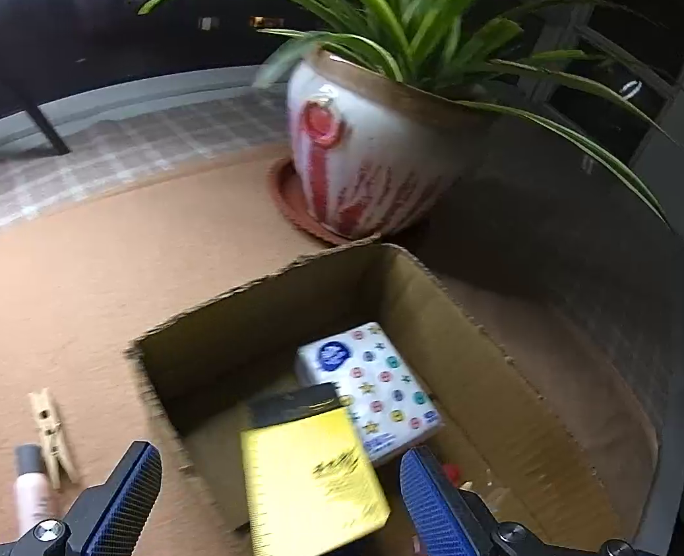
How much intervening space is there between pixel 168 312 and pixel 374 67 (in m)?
0.215

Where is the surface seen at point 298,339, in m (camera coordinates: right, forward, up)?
(-0.028, 0.260, -0.040)

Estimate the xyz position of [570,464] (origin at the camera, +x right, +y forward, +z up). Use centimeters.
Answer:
(14.1, 19.6, -10.2)

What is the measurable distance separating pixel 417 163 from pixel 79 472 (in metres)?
0.280

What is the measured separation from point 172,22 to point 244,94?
15.4cm

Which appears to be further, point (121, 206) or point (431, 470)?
point (121, 206)

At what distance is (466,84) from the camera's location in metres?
0.266

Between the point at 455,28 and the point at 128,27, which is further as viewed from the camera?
the point at 128,27

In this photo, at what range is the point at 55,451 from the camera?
164mm

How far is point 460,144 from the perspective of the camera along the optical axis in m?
0.265

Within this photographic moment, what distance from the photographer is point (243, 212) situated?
342mm

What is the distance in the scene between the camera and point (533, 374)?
0.316 meters

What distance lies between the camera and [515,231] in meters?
0.473

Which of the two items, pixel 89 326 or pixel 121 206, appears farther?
pixel 121 206

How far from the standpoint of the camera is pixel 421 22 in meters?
0.217

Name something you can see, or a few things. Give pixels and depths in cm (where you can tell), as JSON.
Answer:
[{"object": "cardboard box", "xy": [486, 373], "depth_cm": 22.4}, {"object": "yellow card", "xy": [312, 483]}]

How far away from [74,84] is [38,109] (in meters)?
0.132

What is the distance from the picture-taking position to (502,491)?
227 mm
